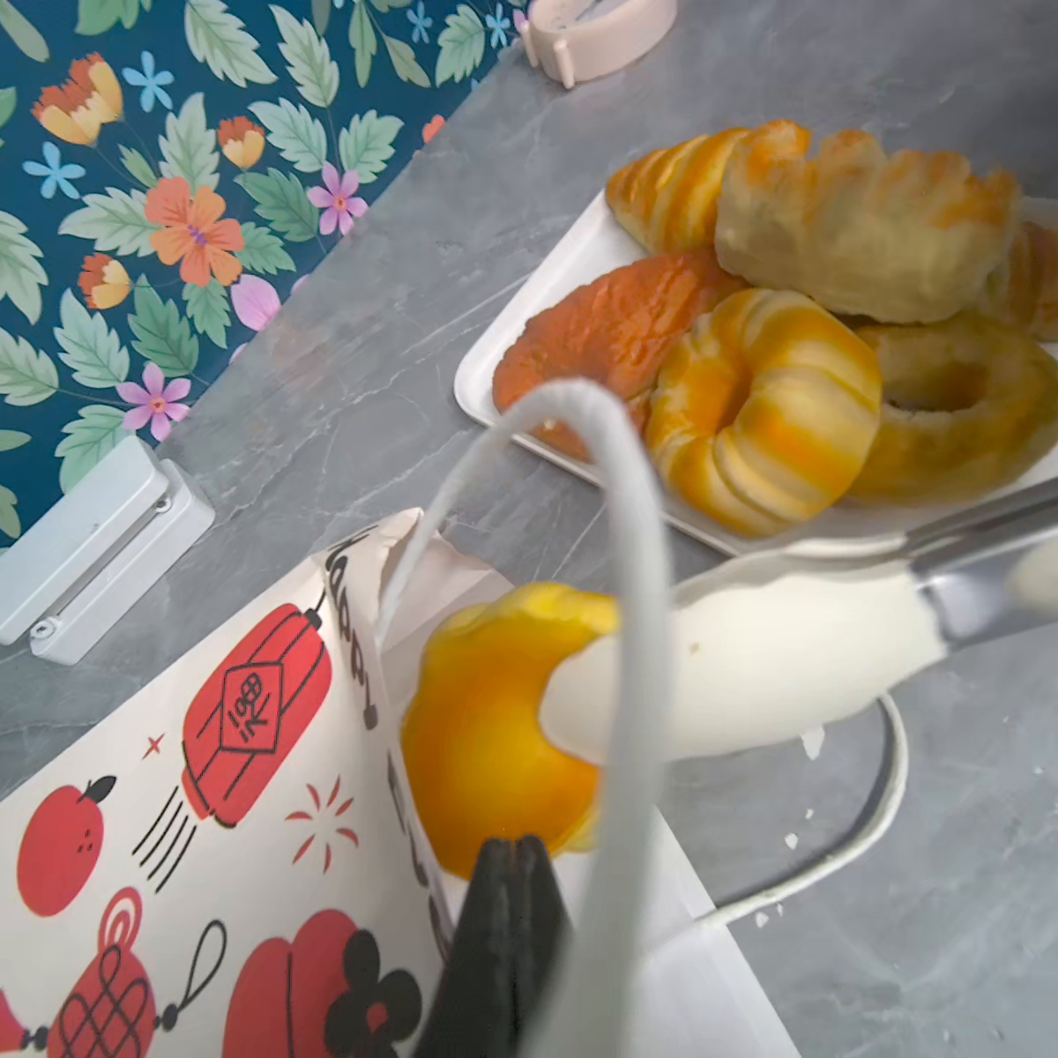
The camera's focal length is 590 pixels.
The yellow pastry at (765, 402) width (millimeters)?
About 90mm
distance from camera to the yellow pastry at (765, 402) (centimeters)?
About 21.1cm
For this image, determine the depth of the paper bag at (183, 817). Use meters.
About 0.231m
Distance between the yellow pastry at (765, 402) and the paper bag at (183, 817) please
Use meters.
About 0.265m
